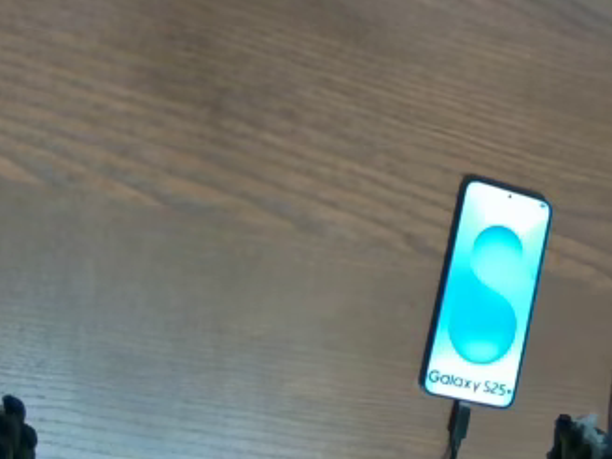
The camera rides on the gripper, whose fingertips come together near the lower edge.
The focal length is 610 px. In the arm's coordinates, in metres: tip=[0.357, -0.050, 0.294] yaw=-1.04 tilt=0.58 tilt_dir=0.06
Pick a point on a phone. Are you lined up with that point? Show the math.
Phone: pixel (471, 366)
Spot straight below the gripper: (156, 320)
Gap right in the image ≈ 0.221 m
Gap up in the image ≈ -0.034 m
Image right, in the arm's axes = (cos(yaw), sin(yaw)) = (cos(-1.04), sin(-1.04)) = (0.506, -0.862)
Image up, in the arm's axes = (-sin(yaw), cos(yaw)) = (0.862, 0.506)
Move = gap right * image right + gap up * image up = 0.221 * (0.506, -0.862) + (-0.034) * (0.862, 0.506) = (0.083, -0.208) m
Target = tip + move = (0.357, -0.050) + (0.083, -0.208) = (0.440, -0.258) m
Length of the move = sqrt(0.083^2 + (-0.208)^2) = 0.224 m
Lined up (within 0.02 m)? 0.224 >= 0.02, so no
